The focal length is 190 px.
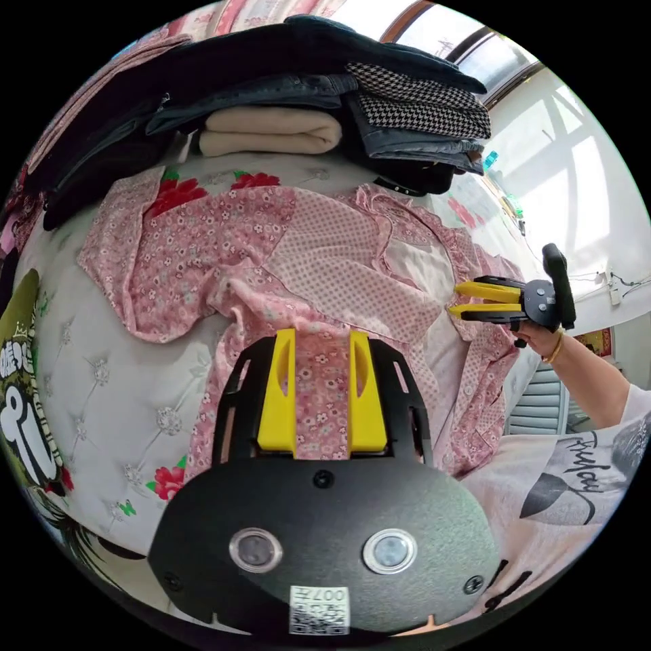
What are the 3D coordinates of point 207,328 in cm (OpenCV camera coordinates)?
(-15.5, -0.4, 21.9)

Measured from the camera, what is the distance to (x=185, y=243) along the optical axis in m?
0.193

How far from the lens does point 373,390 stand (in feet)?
0.270

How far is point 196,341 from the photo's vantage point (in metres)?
0.212

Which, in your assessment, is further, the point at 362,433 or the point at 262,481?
the point at 362,433

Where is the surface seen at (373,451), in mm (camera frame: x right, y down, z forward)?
(17, 44, 61)

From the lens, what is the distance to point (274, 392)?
8.0 centimetres

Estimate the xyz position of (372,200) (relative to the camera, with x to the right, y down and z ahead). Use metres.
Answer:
(0.089, -0.262, 0.324)

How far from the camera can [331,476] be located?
4.7 cm

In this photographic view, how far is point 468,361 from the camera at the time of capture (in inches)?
11.43

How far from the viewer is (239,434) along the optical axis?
0.203 feet

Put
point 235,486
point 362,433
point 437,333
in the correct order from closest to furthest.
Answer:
point 235,486 → point 362,433 → point 437,333

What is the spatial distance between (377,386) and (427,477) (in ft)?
0.148

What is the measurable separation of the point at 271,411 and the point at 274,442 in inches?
0.54

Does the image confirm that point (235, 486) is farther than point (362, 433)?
No

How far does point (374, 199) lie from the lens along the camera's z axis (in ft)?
1.090

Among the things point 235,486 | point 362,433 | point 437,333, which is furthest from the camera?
point 437,333

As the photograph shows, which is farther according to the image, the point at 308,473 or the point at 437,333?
the point at 437,333

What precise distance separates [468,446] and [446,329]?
22.6 centimetres

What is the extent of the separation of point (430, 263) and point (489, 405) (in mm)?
306

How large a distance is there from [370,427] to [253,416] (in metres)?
0.046

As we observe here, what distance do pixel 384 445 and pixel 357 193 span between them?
0.393 m

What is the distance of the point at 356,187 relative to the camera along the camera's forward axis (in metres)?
0.336
